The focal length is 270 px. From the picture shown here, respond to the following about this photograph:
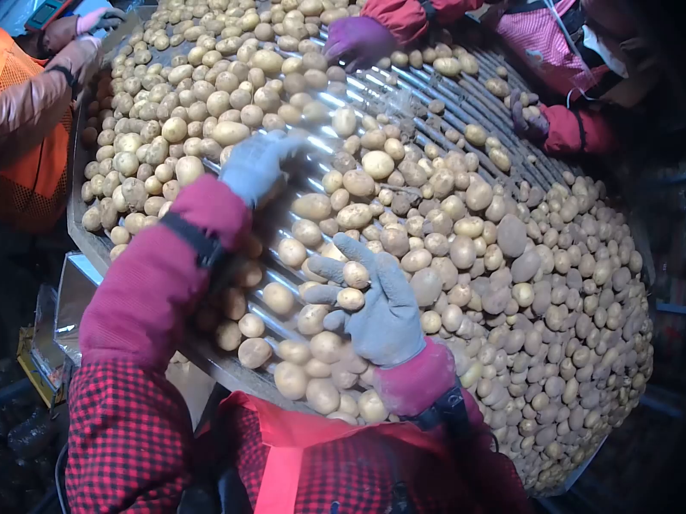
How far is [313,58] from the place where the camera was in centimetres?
36.5

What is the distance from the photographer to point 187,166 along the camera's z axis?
32.8 centimetres

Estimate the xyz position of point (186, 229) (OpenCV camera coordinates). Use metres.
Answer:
(-0.153, -0.028, 0.227)

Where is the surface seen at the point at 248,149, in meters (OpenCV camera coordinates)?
(-0.112, -0.131, 0.286)

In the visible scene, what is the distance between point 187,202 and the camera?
0.765 ft

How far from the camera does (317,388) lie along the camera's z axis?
34.3cm

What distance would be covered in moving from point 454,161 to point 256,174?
12.86 inches

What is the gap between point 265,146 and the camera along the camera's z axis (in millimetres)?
288

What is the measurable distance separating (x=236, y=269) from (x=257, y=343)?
109mm

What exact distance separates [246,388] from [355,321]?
189mm

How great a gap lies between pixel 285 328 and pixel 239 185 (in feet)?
0.727

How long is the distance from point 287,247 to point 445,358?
25.0 centimetres

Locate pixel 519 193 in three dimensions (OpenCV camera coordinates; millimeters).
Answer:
(361, -127, 436)

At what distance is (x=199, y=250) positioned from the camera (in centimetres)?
24.1

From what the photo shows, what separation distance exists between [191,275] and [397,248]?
0.256 m

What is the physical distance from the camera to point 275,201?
38.9 centimetres

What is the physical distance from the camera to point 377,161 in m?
0.380

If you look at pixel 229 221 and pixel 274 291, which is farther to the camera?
pixel 274 291

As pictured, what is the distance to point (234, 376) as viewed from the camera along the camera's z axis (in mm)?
324

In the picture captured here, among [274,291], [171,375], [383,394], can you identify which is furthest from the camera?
[171,375]

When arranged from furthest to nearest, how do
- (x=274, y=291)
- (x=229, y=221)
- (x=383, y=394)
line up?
(x=274, y=291), (x=383, y=394), (x=229, y=221)

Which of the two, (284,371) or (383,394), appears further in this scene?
(284,371)
